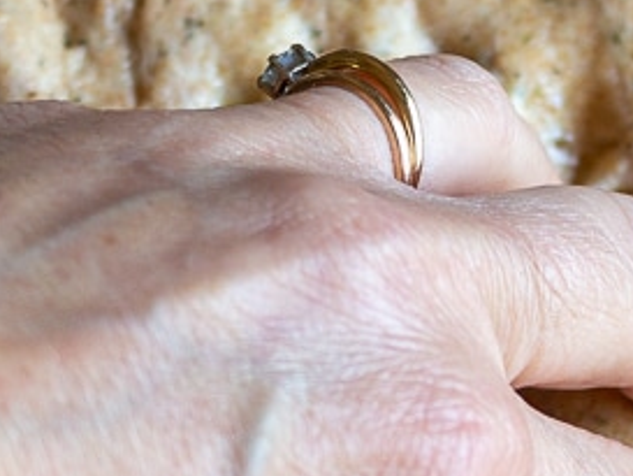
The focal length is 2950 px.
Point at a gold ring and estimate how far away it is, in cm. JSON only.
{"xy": [362, 89], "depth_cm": 27.4}
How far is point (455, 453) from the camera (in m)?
0.24
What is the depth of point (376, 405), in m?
0.24
